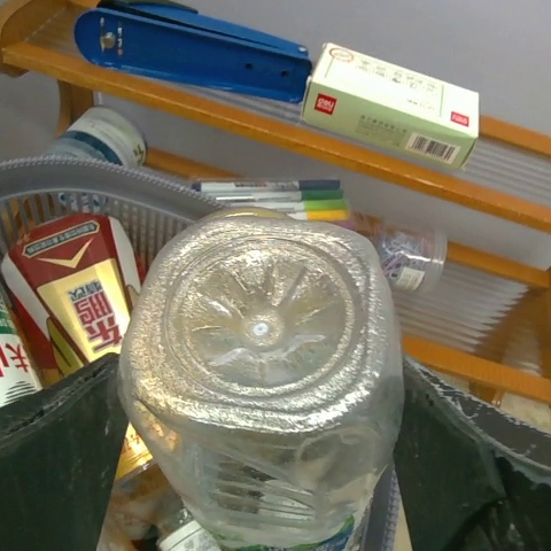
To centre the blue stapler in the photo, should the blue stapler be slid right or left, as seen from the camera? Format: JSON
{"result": "right"}

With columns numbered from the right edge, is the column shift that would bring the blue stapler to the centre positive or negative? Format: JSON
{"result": "negative"}

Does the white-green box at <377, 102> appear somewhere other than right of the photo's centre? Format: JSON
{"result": "no"}

